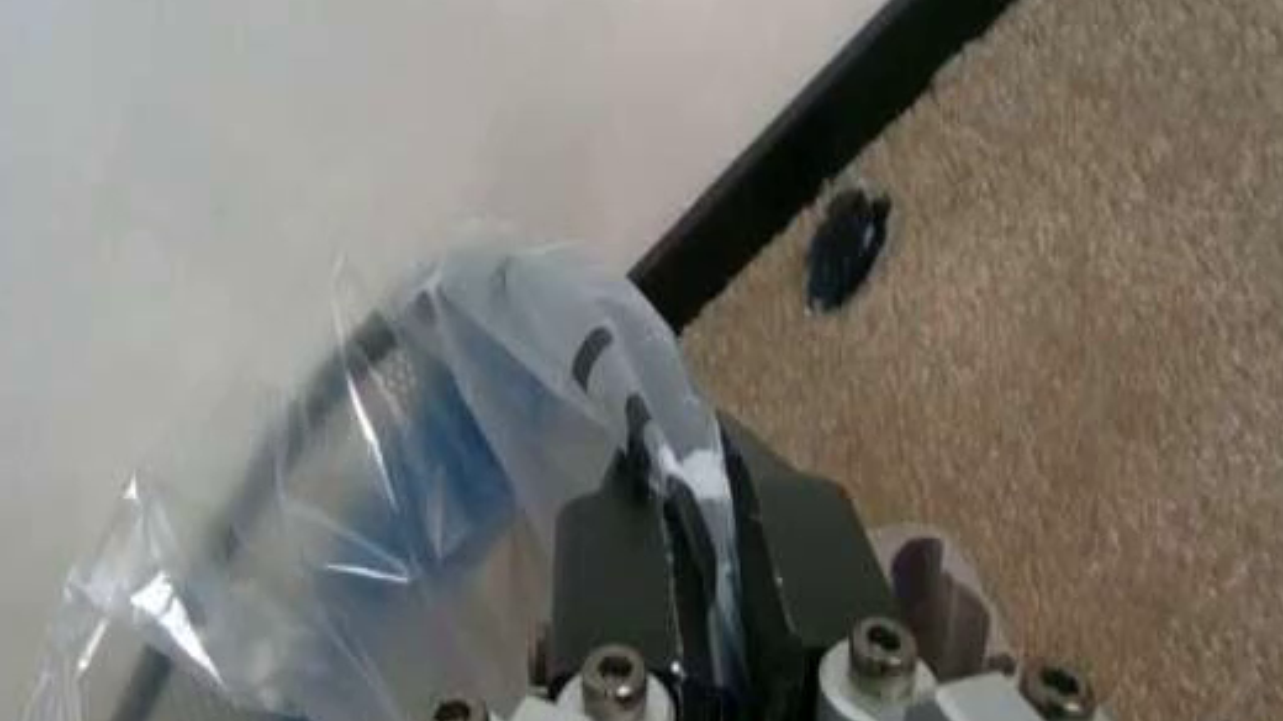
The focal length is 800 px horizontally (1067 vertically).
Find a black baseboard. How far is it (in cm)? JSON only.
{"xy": [852, 114], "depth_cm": 44.5}
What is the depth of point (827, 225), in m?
0.458
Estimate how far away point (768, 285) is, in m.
0.473
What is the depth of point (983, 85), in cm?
42.4
